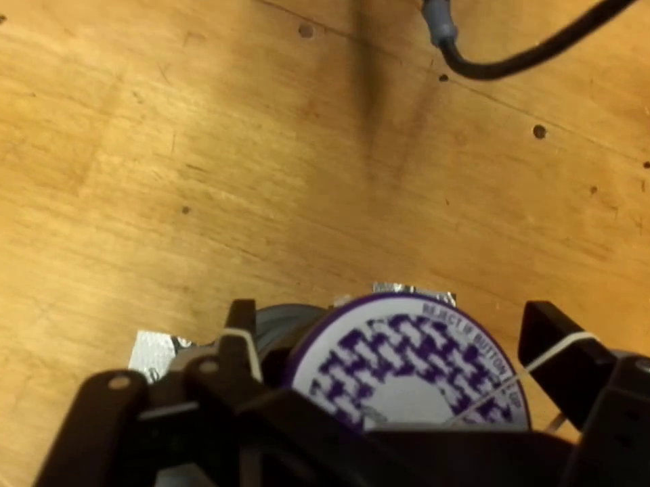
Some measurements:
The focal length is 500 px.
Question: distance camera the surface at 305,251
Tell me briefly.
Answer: The surface at 305,251 sits 265 millimetres from the camera.

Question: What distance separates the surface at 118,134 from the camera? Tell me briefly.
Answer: The depth of the surface at 118,134 is 255 millimetres.

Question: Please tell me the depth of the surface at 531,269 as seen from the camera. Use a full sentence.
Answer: From where the picture was taken, the surface at 531,269 is about 296 millimetres away.

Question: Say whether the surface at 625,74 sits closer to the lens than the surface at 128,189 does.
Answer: nope

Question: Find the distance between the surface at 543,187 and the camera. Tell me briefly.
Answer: The surface at 543,187 is at a depth of 312 millimetres.

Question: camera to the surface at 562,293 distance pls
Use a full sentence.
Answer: The distance between the lens and the surface at 562,293 is 297 millimetres.

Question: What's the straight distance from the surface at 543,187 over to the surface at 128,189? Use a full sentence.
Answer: A string stretched from the surface at 543,187 to the surface at 128,189 would measure 242 millimetres.

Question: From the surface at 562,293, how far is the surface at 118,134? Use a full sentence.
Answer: The vector from the surface at 562,293 to the surface at 118,134 has a length of 264 millimetres.

